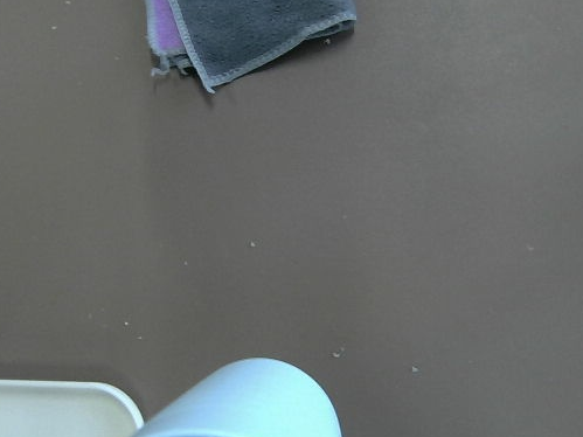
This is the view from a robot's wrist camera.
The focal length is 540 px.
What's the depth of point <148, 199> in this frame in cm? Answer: approximately 34.9 cm
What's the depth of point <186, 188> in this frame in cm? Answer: approximately 34.6 cm
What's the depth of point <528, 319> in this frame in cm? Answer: approximately 30.8 cm
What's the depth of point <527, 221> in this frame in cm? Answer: approximately 31.2 cm
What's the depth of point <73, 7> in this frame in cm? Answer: approximately 36.8 cm
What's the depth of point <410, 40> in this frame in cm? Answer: approximately 33.0 cm
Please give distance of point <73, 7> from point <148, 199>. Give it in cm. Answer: approximately 14.3 cm
